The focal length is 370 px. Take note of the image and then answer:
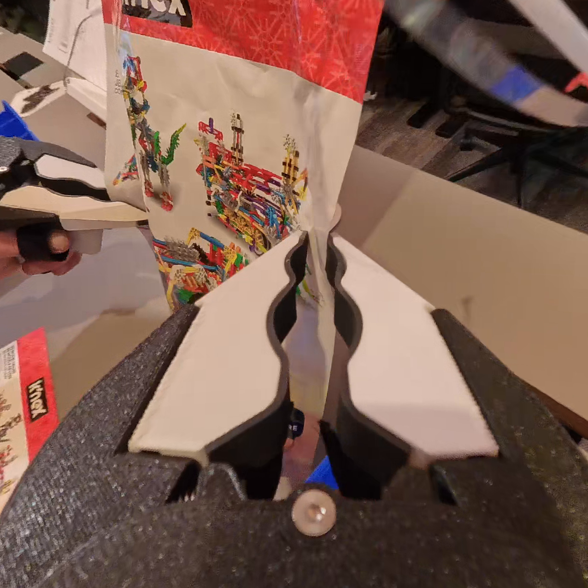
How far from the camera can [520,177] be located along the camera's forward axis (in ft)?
4.792

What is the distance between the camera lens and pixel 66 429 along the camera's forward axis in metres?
0.070

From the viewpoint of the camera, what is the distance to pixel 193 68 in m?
0.175

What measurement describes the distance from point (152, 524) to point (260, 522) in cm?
1.5

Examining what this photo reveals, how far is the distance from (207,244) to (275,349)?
147 millimetres

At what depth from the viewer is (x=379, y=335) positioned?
0.283ft

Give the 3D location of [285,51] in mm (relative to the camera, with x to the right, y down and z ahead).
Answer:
(-3, -96, 141)

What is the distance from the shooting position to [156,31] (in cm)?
17.9

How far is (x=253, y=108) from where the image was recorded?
0.163 meters

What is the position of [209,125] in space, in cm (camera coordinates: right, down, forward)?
(-4.1, -8.5, 18.3)

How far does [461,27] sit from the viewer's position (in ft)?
0.313

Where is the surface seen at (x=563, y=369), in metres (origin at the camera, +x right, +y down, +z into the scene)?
(0.208, 0.056, 0.275)

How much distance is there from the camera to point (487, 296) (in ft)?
1.055

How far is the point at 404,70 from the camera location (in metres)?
2.018
